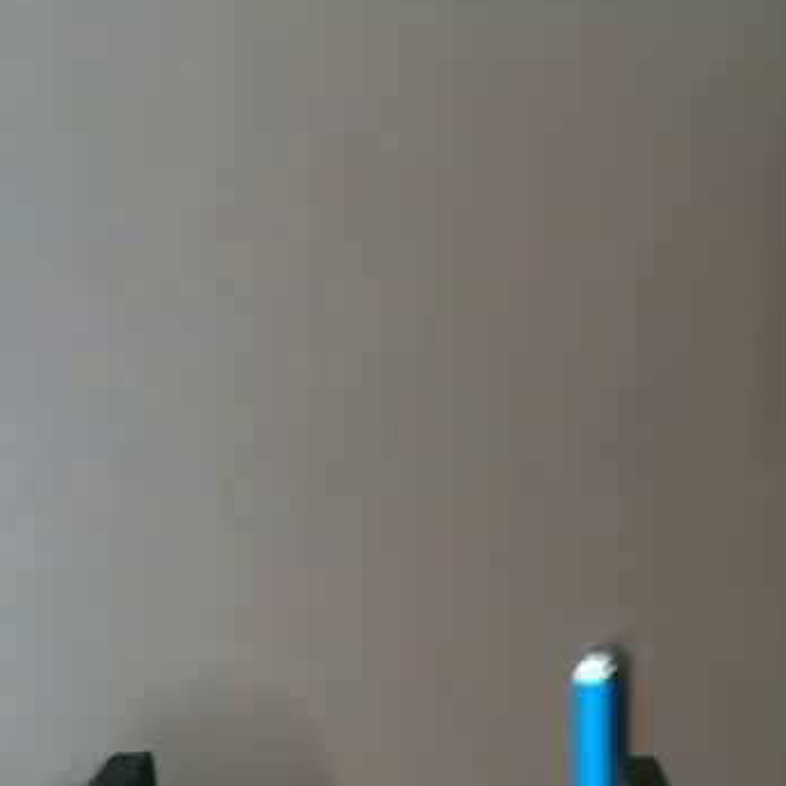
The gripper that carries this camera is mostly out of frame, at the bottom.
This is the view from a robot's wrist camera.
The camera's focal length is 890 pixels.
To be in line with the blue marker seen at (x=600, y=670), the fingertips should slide 7 centimeters to the right.
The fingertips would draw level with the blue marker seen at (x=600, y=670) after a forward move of 20 centimeters.
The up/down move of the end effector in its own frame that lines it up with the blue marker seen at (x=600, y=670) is 5 centimeters down.
